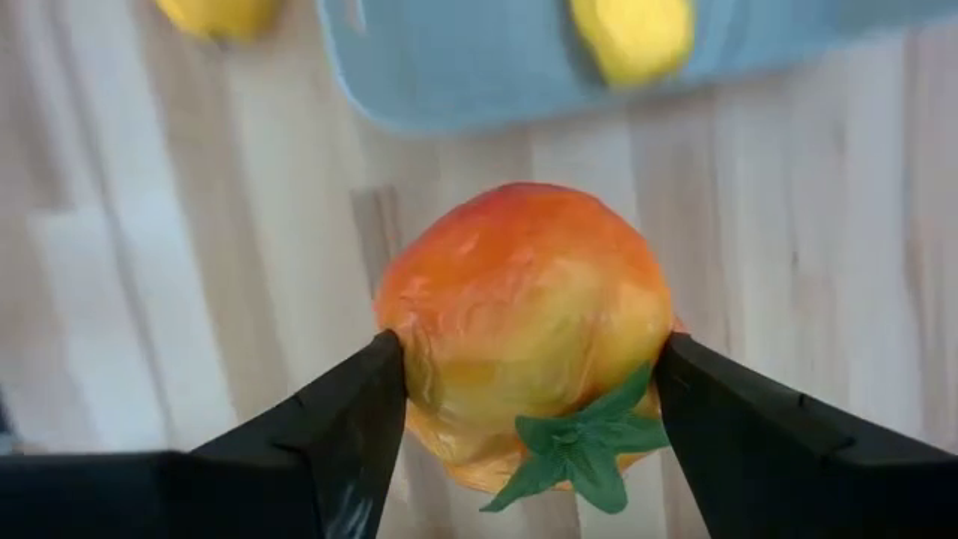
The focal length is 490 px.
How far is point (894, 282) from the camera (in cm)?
21.4
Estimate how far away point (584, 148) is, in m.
0.21
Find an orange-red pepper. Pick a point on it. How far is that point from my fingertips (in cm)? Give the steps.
Where the fingertips would meet: pixel (530, 358), depth ≈ 10.9 cm
Orange-red pepper: pixel (527, 333), depth ≈ 9.5 cm
Forward = object depth − fingertip depth = 9.5 − 10.9 = -1.4 cm
Right of the fingertips ≈ -0.2 cm
Down from the fingertips ≈ -0.7 cm
Straight-line distance = √(forward² + right² + down²) = √((-1.4)² + (-0.2)² + (-0.7)²) = 1.6 cm
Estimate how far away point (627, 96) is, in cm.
20.9
